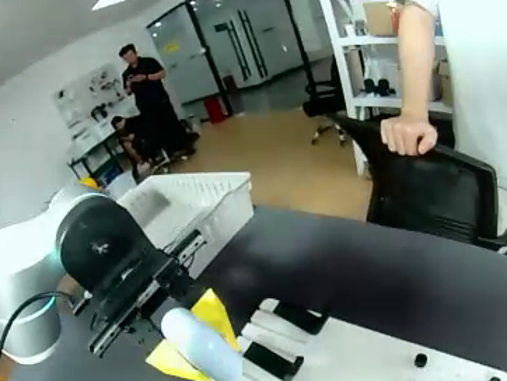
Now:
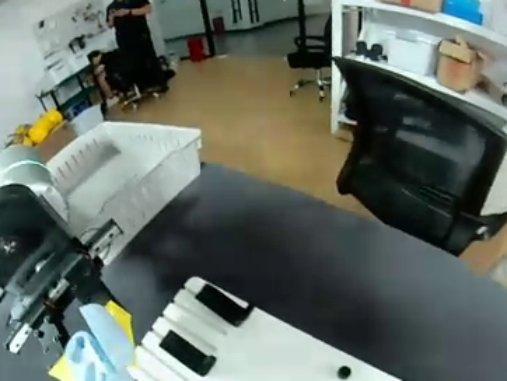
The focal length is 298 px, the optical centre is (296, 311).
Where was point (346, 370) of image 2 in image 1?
[423, 358]
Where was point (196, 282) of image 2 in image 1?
[270, 302]
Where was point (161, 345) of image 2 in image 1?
[246, 357]
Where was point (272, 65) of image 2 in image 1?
[289, 117]
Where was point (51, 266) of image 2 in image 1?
[138, 273]
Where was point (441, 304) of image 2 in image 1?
[494, 292]
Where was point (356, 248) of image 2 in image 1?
[410, 257]
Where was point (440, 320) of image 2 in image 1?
[495, 305]
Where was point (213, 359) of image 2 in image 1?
[299, 362]
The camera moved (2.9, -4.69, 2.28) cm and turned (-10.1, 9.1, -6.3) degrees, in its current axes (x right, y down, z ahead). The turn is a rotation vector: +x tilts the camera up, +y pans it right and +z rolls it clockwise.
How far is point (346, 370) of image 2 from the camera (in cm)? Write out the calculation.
Same point in image 1: (423, 358)
Lens distortion: too large to triangulate
Depth ≈ 25.9 cm
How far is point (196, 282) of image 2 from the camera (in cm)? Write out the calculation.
Same point in image 1: (270, 302)
Lens distortion: small
Without the rotation = (270, 302) rotated by (10.1, -9.1, 6.3) degrees = (224, 242)
Parallax in y = 242 − 282 = -40 px
Pixels from centre = 242 − 311 = -69 px
Depth = (focal length × move down − pixels from centre × move ahead) ÷ parallax = (298 × (-4.69) − (-69) × 2.28) ÷ (-40) = (-1397.62 − (-157.32)) ÷ (-40) = -1240.3 ÷ (-40) = 31.0 cm
